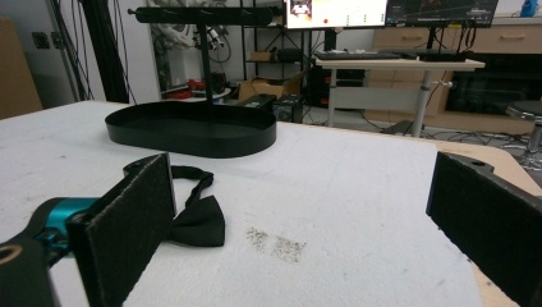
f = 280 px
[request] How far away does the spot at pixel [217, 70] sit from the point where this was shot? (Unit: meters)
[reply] 3.635
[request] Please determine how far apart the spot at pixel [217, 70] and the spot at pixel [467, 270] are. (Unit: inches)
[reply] 146.4
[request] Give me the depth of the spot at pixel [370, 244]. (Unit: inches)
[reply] 8.9
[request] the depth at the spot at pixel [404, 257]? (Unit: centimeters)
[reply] 21.2
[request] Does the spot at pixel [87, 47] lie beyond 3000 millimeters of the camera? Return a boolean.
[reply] false
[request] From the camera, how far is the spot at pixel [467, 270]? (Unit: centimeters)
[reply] 20.0
